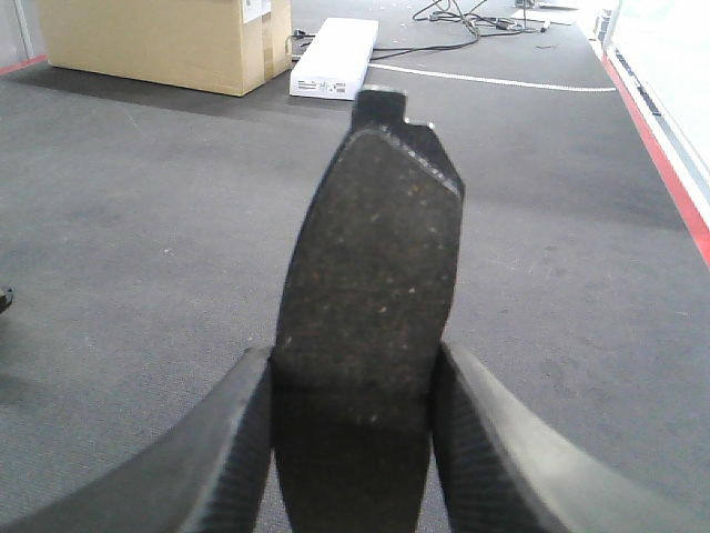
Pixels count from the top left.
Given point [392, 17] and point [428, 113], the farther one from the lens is point [392, 17].
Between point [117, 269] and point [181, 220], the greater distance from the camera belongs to point [181, 220].
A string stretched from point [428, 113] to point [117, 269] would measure 68 cm.
